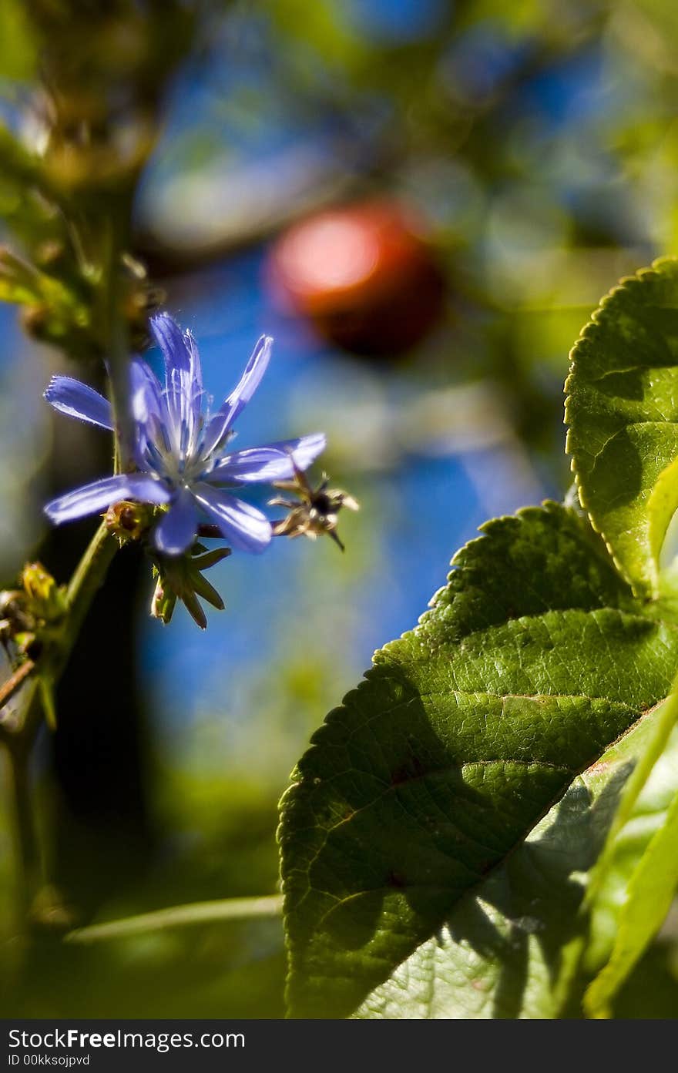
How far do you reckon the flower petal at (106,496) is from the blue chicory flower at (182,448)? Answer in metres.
0.023 m
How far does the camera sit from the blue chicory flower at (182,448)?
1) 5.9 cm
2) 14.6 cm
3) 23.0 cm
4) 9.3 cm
3)
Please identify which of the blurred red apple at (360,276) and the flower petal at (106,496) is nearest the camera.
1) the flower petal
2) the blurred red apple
1)
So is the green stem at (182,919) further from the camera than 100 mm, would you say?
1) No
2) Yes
2)
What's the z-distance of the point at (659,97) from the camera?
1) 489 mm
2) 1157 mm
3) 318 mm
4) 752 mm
1)
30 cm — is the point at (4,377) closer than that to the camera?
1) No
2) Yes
1)
